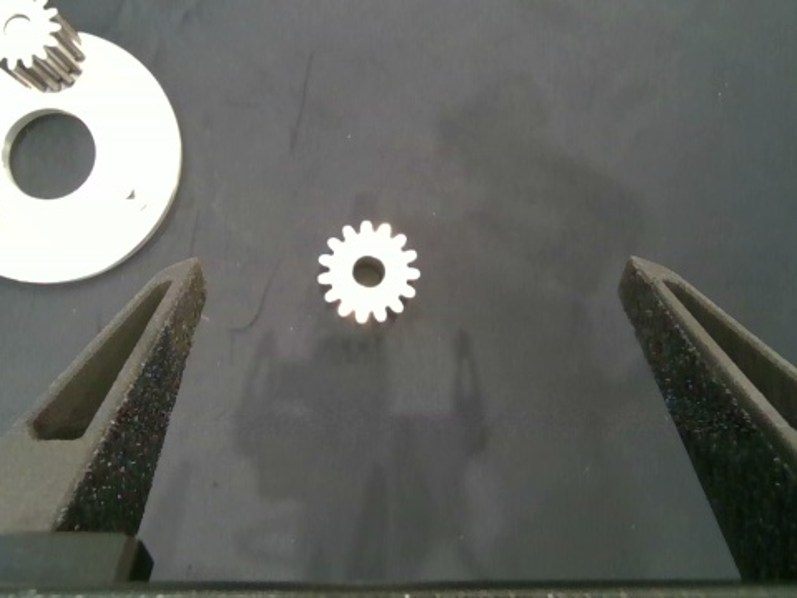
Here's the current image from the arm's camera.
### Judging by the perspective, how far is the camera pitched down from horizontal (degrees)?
83

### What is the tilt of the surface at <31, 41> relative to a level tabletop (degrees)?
2

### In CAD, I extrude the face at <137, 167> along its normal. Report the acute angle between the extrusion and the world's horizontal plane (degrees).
88

